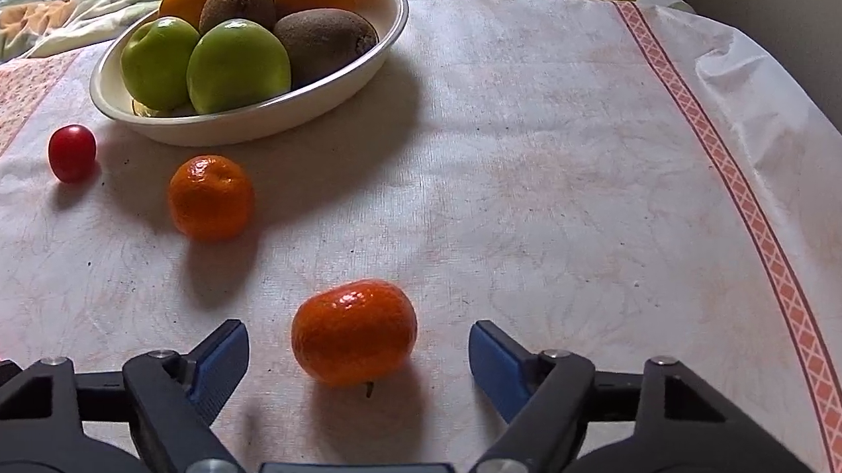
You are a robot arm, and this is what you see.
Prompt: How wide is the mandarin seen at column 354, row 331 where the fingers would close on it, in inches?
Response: 1.6in

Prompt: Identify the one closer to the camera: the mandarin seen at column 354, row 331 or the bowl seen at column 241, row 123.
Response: The mandarin

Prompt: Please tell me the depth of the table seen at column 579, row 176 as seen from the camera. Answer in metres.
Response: 0.214m

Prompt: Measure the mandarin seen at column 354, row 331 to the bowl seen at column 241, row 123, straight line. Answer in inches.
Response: 4.9in

